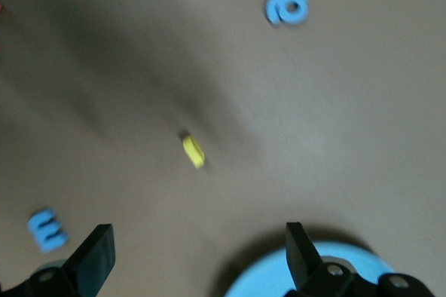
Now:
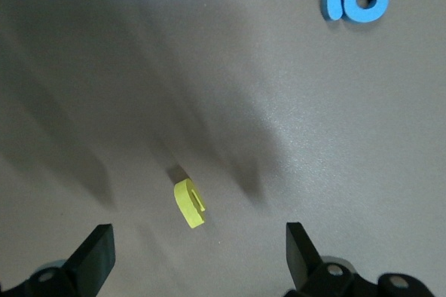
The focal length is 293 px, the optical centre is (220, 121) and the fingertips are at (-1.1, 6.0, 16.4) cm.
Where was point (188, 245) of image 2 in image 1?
[196, 184]
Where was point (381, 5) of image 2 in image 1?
[303, 10]
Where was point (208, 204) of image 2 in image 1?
[206, 151]
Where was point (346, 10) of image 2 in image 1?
[280, 15]
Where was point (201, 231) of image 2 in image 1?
[204, 172]
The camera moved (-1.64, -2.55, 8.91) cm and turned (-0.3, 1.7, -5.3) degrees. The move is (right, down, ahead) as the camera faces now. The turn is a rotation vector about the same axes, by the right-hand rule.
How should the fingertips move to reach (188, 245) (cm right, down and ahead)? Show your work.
In image 1: (196, 184)
Lens distortion: small
Corrected for the turn = (196, 184) rotated by (0.3, -1.7, 5.3) degrees = (182, 180)
Disparity in y = 180 - 245 = -65 px
Pixels from centre = 180 - 121 = 59 px
Depth = (focal length * move down - pixels from centre * move ahead) / disparity = (293 * (-2.55) - 59 * 8.91) / (-65) = (-747.15 - 525.69) / (-65) = -1272.84 / (-65) = 19.6 cm
Right of the camera = (x - centre x) * depth / focal length = (188 - 220) * 19.6 / 293 = -2.1 cm
Down from the camera = (y - centre y) * depth / focal length = (245 - 121) * 19.6 / 293 = 8.3 cm
From the fingertips = (right, down, depth) - fingertips = (-2.1, 8.3, 19.6) - (-1.1, 6.0, 16.4) = (-1.0, 2.3, 3.2) cm
If I closed now, would that point be between the fingertips? no
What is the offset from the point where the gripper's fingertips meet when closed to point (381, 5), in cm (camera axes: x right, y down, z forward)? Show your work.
In image 1: (303, 10)
Lens distortion: small
Corrected for the turn = (303, 10) rotated by (0.3, -1.7, 5.3) degrees = (304, 17)
Disparity in x = 304 - 381 = -77 px
Pixels from centre = 304 - 220 = 84 px
Depth = (focal length * move right - pixels from centre * move ahead) / disparity = (293 * (-1.64) - 84 * 8.91) / (-77) = (-480.52 - 748.44) / (-77) = -1228.96 / (-77) = 16.0 cm
Right of the camera = (x - centre x) * depth / focal length = (381 - 220) * 16.0 / 293 = 8.8 cm
Down from the camera = (y - centre y) * depth / focal length = (5 - 121) * 16.0 / 293 = -6.3 cm
From the fingertips = (right, down, depth) - fingertips = (8.8, -6.3, 16.0) - (-1.1, 6.0, 16.4) = (9.9, -12.3, -0.4) cm
If I closed now, would that point be between the fingertips? no
